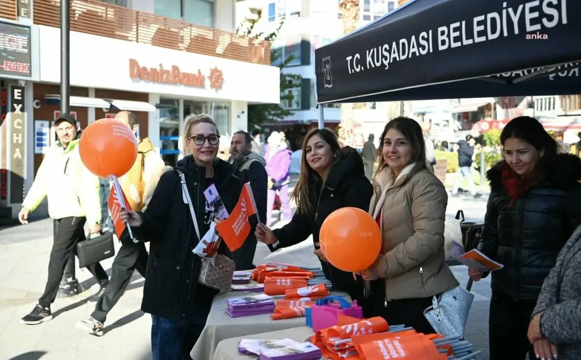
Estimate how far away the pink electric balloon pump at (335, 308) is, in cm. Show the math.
Opposite edges: (306, 322), (361, 307)
Physical size: about 29.4 cm
Size in pixels = sqrt((361 - 306)^2 + (322 - 307)^2) = 57 px
Focal length: about 550 px
Distance from the camera = focal length * physical size / size in pixels = 550 * 29.4 / 57 = 283.7 cm
